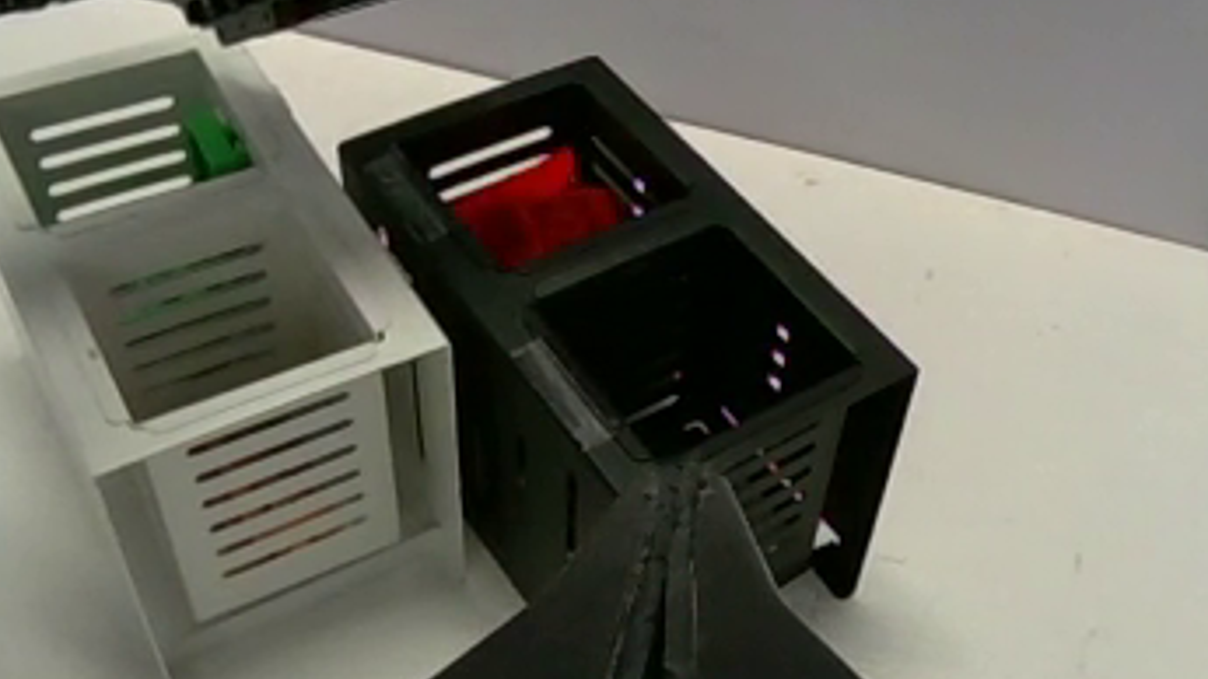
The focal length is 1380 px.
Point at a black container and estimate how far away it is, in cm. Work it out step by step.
Position in the image: (670, 337)
Opposite edges: (461, 418), (825, 283)
Size in pixels = sqrt((825 - 461)^2 + (418 - 283)^2) = 388 px
Real size: about 13.0 cm
Distance from the camera = focal length * real size / size in pixels = 1380 * 13.0 / 388 = 46.2 cm
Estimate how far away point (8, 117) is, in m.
0.478
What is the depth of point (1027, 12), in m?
0.621
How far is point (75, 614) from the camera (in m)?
0.486
